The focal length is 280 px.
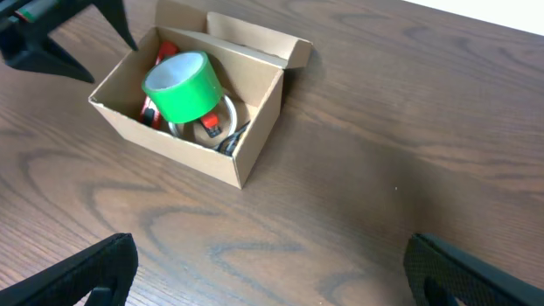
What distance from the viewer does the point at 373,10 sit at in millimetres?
552

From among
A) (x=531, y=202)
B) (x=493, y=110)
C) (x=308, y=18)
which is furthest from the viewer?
(x=308, y=18)

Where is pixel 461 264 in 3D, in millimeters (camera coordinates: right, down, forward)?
(47, 28, 70)

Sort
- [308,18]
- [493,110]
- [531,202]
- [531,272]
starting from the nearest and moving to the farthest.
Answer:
[531,272]
[531,202]
[493,110]
[308,18]

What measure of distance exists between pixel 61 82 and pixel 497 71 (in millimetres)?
735

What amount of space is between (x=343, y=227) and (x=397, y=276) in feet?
0.271

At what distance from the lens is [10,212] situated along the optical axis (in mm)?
362

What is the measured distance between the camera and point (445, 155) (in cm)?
41.3

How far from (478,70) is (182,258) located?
55.7cm

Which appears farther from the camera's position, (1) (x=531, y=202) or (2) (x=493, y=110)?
(2) (x=493, y=110)

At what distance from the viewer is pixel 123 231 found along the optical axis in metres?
0.355

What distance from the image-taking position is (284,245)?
13.87 inches

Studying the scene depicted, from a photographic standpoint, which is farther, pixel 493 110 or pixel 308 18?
pixel 308 18

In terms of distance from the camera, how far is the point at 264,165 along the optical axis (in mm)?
400

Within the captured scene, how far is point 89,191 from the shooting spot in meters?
0.377

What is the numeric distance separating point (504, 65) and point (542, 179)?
0.705ft

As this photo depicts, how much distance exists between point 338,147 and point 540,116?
33.1 cm

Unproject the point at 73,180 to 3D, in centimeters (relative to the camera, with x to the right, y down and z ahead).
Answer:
(-27.3, 3.8, 38.3)

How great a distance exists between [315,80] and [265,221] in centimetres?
24.6

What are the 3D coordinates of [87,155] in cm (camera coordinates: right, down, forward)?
(-26.5, 0.3, 40.0)

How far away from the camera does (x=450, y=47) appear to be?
510 millimetres

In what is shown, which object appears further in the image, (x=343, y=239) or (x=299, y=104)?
(x=299, y=104)

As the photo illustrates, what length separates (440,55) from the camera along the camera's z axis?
50.1 centimetres
